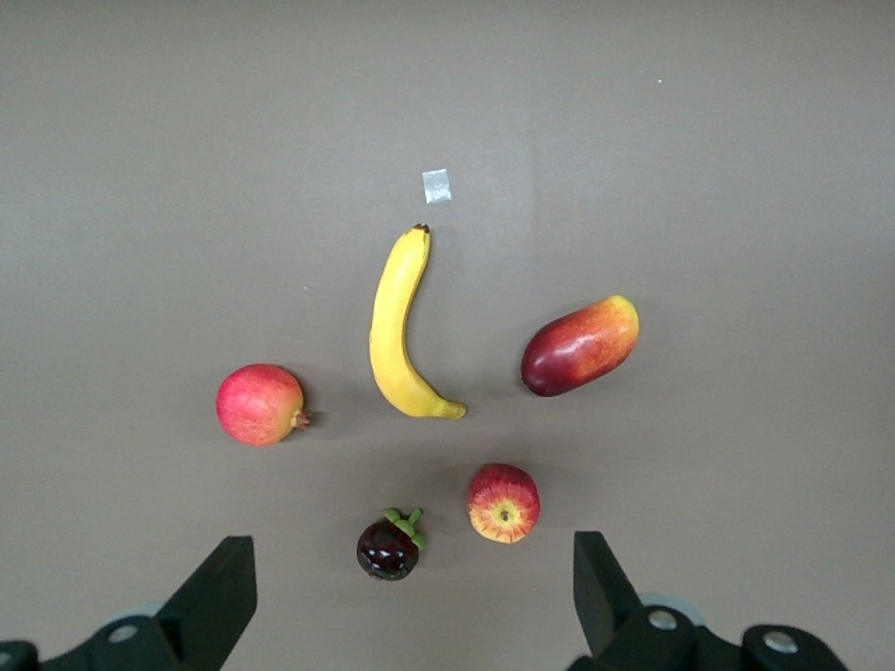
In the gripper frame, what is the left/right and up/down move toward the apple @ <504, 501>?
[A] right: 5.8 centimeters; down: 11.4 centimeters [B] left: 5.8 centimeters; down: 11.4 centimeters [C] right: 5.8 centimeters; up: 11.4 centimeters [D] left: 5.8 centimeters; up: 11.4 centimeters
A
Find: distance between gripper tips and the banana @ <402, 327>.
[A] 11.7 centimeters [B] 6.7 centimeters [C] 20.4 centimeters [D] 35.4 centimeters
D
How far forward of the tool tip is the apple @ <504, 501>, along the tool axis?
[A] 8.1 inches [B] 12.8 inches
B
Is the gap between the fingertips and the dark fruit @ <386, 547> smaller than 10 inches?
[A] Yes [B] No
B
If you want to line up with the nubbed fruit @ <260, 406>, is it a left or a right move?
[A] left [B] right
A
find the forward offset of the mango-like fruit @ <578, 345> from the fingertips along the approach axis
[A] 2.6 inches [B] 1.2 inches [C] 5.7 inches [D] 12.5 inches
D
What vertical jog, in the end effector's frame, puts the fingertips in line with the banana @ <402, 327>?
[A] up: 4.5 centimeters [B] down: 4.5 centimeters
A
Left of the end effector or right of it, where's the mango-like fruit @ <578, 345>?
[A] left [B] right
B
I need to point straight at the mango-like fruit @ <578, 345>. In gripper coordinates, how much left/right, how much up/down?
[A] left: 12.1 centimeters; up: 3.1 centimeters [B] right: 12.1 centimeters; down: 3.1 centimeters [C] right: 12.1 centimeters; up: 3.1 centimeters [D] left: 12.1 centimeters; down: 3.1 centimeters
C
